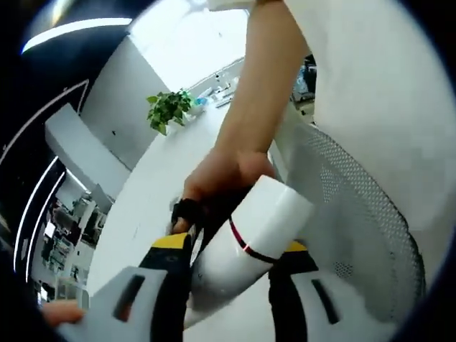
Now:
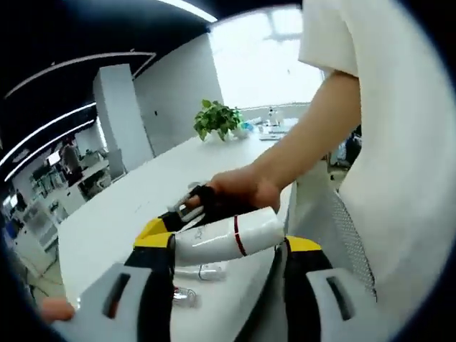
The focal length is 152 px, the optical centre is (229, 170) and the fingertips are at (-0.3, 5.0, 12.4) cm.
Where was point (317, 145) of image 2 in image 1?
[275, 88]
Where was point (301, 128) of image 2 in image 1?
[248, 78]
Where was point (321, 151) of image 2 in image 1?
[283, 93]
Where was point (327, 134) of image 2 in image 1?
[279, 71]
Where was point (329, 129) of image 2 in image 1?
[278, 66]
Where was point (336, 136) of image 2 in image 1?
[289, 72]
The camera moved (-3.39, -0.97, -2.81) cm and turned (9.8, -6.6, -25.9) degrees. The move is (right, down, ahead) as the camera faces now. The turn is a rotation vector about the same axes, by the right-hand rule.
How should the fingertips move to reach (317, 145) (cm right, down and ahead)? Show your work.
Same point in image 1: (275, 88)
Lens distortion: too large to triangulate
Depth ≈ 19.8 cm
Right of the camera ≈ 13.2 cm
Down from the camera ≈ -3.8 cm
From the fingertips = (right, down, depth) - fingertips = (13.2, -3.8, 19.8) - (-0.3, 5.0, 12.4) = (13.5, -8.8, 7.4) cm
Between the fingers? no
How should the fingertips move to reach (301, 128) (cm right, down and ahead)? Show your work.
Same point in image 1: (248, 78)
Lens distortion: too large to triangulate
Depth ≈ 20.6 cm
Right of the camera ≈ 10.9 cm
Down from the camera ≈ -6.3 cm
From the fingertips = (right, down, depth) - fingertips = (10.9, -6.3, 20.6) - (-0.3, 5.0, 12.4) = (11.2, -11.3, 8.2) cm
Between the fingers? no
